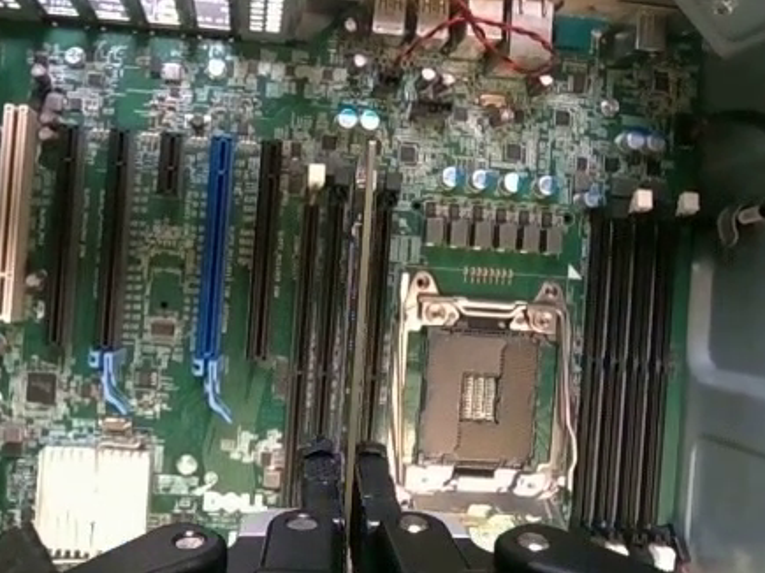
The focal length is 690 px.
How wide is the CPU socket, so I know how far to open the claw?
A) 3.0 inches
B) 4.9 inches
A

